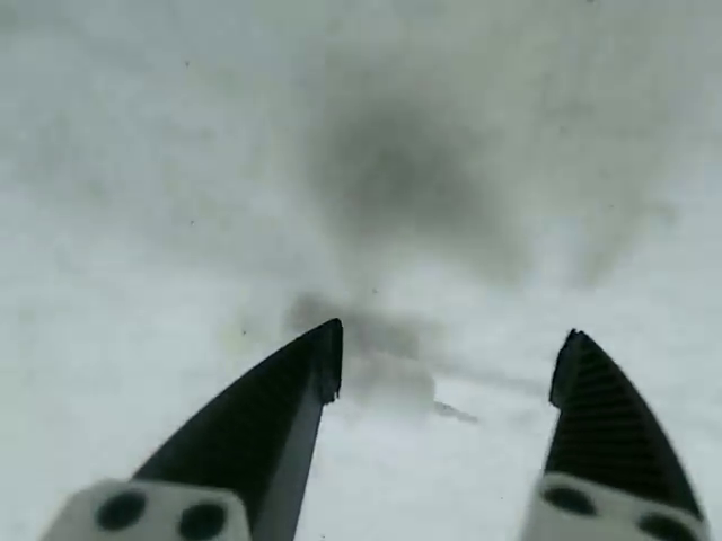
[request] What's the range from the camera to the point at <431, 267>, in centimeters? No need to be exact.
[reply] 15 cm
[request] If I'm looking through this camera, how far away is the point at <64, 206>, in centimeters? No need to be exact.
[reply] 14 cm
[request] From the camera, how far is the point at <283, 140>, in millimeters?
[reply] 136 mm
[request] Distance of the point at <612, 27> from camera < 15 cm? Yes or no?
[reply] yes
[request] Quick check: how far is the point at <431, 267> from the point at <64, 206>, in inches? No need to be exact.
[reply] 4 in
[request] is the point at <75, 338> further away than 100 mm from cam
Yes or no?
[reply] yes
